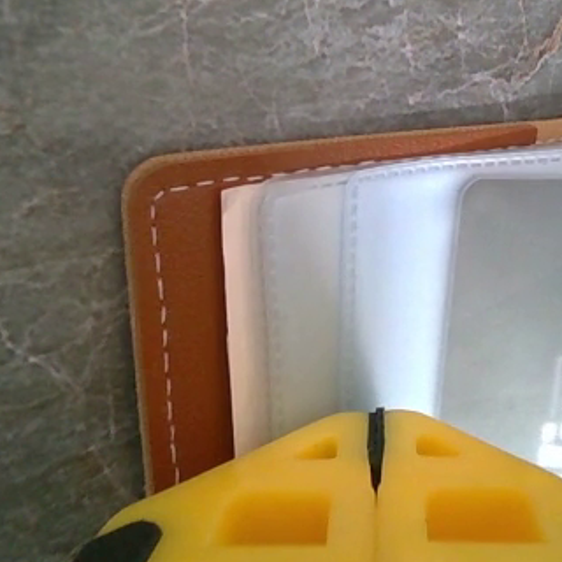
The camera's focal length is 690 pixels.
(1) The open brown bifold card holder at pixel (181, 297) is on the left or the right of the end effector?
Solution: Left, that's it.
